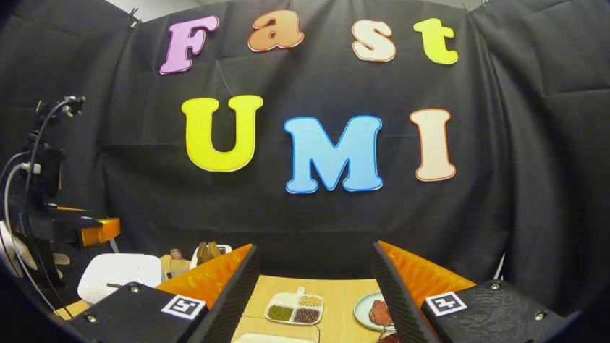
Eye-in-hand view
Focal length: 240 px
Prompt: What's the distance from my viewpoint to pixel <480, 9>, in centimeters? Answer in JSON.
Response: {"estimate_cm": 64.2}

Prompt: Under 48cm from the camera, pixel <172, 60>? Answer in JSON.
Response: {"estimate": false}

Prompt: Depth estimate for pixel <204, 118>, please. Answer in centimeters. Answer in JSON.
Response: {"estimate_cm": 79.8}

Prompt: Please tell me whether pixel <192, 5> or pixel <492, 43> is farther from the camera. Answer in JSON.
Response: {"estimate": "pixel <192, 5>"}

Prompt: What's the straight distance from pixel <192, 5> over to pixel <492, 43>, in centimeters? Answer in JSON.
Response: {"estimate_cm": 269.9}

